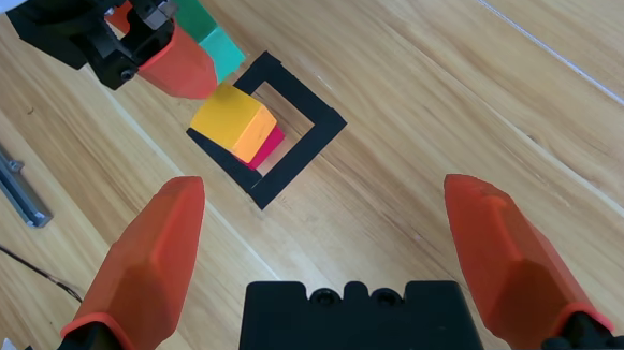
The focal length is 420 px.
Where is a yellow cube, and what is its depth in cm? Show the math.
Pixel: (233, 119)
Opposite edges: (219, 144), (250, 96)
Span in the image = sqrt((250 - 219)**2 + (144 - 96)**2) = 57 px
Physical span ~ 3.8 cm
Depth = focal length * physical span / span in the image = 420 * 3.8 / 57 = 28.0 cm
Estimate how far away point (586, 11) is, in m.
0.337
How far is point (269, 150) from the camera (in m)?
0.349
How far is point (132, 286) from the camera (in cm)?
9.4
